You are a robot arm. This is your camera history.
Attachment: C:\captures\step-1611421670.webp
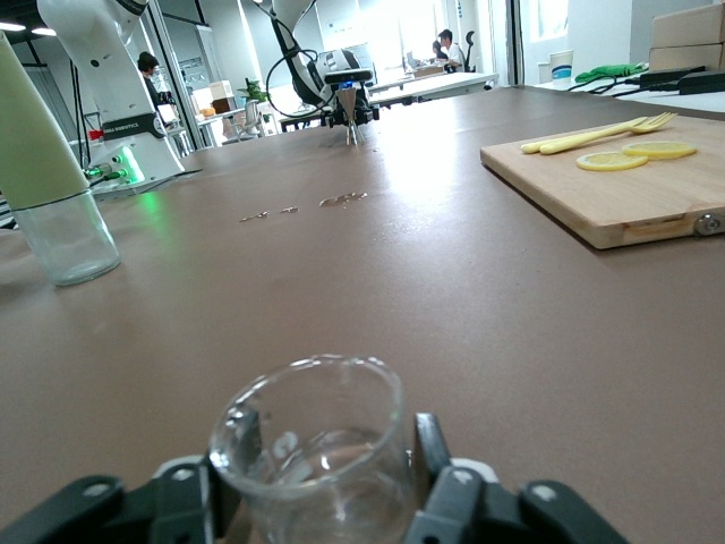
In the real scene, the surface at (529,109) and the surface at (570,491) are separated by 981 millimetres, point to point.
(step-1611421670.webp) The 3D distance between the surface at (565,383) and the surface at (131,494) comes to 163 millimetres.
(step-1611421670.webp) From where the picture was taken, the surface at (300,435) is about 152 millimetres away.
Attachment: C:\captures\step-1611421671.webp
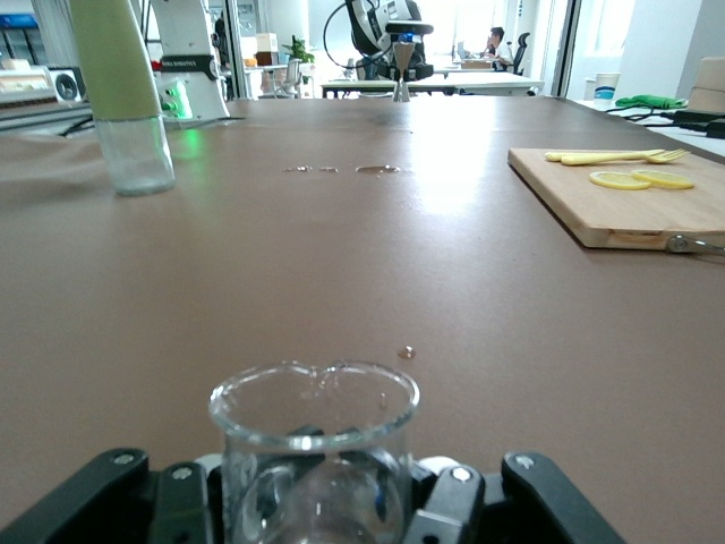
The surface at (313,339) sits 243 millimetres from the camera.
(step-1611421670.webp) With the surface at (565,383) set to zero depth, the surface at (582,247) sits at 113 millimetres.
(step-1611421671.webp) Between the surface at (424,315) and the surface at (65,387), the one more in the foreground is the surface at (65,387).
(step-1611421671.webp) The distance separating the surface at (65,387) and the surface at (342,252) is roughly 203 millimetres.
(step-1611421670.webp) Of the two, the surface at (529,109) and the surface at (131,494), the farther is the surface at (529,109).
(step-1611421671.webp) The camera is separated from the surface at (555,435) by 178 millimetres.
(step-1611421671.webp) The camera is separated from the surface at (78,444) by 177 millimetres.
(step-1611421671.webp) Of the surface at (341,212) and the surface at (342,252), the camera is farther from the surface at (341,212).
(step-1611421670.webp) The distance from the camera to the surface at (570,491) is 106 millimetres.
